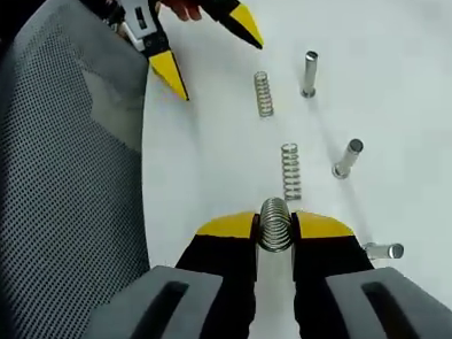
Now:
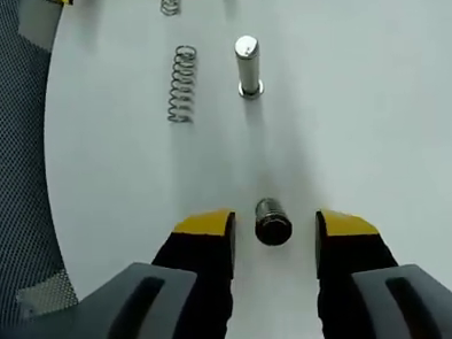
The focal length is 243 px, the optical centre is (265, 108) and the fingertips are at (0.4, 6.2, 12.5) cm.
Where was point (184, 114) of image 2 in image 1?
[296, 194]
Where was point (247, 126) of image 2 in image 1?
[344, 197]
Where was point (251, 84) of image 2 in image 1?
[346, 168]
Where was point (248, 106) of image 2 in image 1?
[342, 182]
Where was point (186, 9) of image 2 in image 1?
[279, 112]
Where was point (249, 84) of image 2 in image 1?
[344, 168]
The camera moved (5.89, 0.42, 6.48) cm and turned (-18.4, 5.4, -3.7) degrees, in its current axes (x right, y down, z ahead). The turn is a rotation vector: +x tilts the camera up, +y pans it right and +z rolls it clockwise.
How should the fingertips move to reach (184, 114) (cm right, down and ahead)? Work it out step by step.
In image 1: (296, 194)
Lens distortion: small
Corrected for the turn = (296, 194) rotated by (18.4, -5.4, 3.7) degrees = (269, 113)
Parallax in x = 269 - 184 = 85 px
Pixels from centre = 269 - 265 = 4 px
Depth = (focal length * move right - pixels from centre * move ahead) / parallax = (243 * 5.89 - 4 * 6.48) / 85 = (1431.27 - 25.92) / 85 = 1405.35 / 85 = 16.5 cm
Right of the camera: about -5.8 cm
Down from the camera: about 0.4 cm
From the fingertips = (right, down, depth) - fingertips = (-5.8, 0.4, 16.5) - (0.4, 6.2, 12.5) = (-6.2, -5.8, 4.0) cm
Between the fingers? no
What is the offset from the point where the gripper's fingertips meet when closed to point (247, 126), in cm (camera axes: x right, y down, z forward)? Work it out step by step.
In image 1: (344, 197)
Lens distortion: too large to triangulate
Depth by eye: about 15.9 cm
Right of the camera = (x - centre x) * depth / focal length = (247 - 265) * 15.9 / 243 = -1.2 cm
Down from the camera = (y - centre y) * depth / focal length = (126 - 108) * 15.9 / 243 = 1.2 cm
From the fingertips = (right, down, depth) - fingertips = (-1.2, 1.2, 15.9) - (0.4, 6.2, 12.5) = (-1.6, -5.0, 3.4) cm
Between the fingers? no
